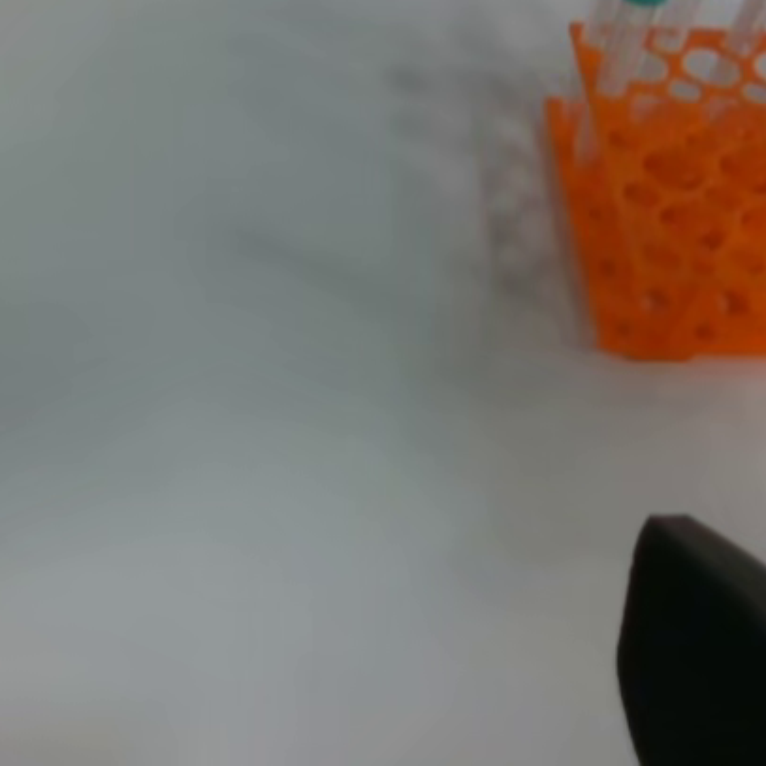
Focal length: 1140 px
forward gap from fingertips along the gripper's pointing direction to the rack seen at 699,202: 39.1 centimeters.
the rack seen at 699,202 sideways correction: Right: 20.5 centimeters.
